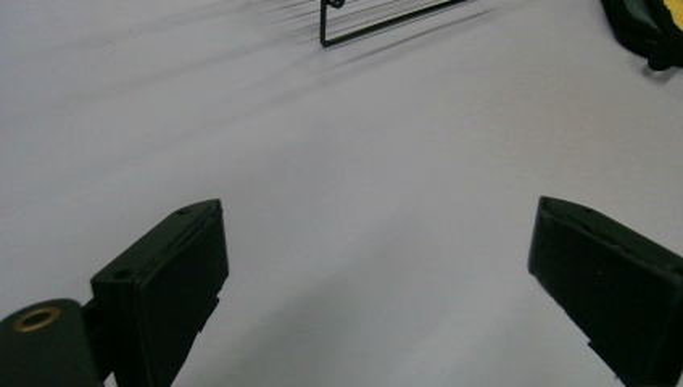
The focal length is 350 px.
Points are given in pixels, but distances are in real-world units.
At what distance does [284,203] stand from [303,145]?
0.139ft

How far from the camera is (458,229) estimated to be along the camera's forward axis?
0.176 metres

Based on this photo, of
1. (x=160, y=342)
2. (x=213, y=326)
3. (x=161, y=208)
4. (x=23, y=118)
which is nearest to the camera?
(x=160, y=342)

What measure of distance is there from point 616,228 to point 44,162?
0.238 m

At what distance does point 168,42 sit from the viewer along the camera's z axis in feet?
0.837

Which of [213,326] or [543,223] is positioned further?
[213,326]

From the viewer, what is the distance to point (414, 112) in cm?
23.0

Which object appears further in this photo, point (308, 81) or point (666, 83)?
point (666, 83)

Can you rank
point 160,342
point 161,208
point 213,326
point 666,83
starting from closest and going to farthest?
1. point 160,342
2. point 213,326
3. point 161,208
4. point 666,83

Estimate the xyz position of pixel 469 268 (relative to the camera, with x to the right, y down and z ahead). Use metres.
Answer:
(0.059, 0.035, 0.163)

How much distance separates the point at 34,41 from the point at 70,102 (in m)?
0.080

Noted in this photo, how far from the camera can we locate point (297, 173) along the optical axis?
18.9cm

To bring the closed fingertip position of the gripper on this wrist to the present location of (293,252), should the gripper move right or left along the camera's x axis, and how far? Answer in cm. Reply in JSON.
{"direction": "left", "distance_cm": 3.2}

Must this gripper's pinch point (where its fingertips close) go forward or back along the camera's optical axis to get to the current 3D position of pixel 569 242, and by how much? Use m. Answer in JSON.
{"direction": "back", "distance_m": 0.035}

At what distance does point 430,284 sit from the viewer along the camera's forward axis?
0.156 meters

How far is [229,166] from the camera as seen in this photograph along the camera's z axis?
188 millimetres

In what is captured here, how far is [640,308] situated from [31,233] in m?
0.214

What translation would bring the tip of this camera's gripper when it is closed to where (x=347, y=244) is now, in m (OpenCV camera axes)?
(-0.007, 0.016, 0.052)

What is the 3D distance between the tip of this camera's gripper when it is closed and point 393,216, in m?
0.066

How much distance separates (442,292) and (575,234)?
8.6 centimetres

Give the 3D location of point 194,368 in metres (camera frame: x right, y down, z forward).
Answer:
(-0.054, 0.064, 0.127)

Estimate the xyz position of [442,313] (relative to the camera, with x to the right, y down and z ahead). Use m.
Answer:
(0.042, 0.051, 0.148)

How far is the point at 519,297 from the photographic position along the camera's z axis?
156 mm

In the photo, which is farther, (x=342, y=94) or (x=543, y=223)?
(x=342, y=94)

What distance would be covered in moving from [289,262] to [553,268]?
10.6cm

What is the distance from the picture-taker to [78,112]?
204mm

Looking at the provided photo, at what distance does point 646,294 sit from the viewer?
0.062 m
